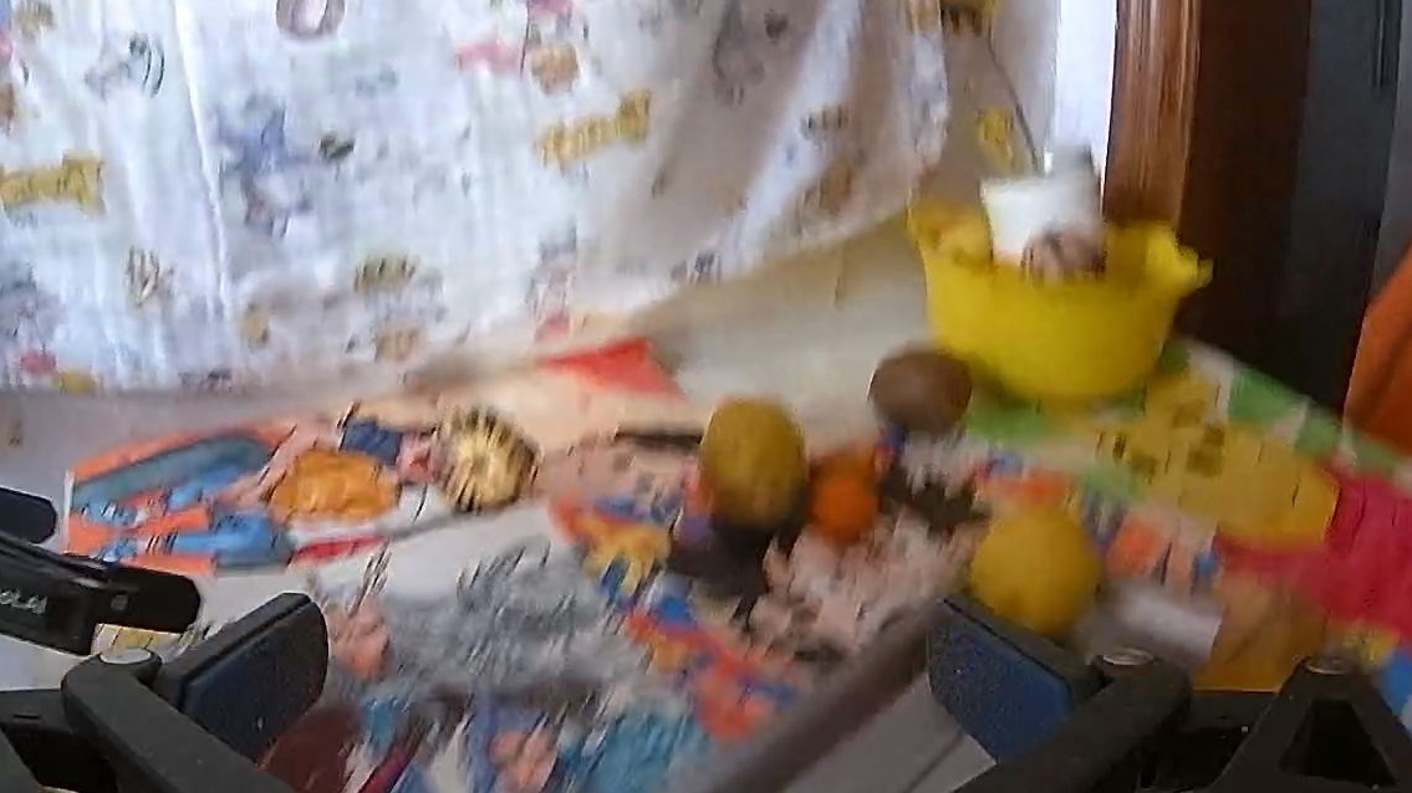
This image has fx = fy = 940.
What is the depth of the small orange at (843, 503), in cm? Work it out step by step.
Real size ≈ 4.1 cm
Endpoints: (843, 461), (843, 545)
Size in pixels = 545 - 461 = 84 px
Depth = focal length × real size / size in pixels = 940 × 4.1 / 84 = 45.9 cm
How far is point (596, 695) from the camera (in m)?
0.336
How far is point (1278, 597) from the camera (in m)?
0.288
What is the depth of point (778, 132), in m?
0.584
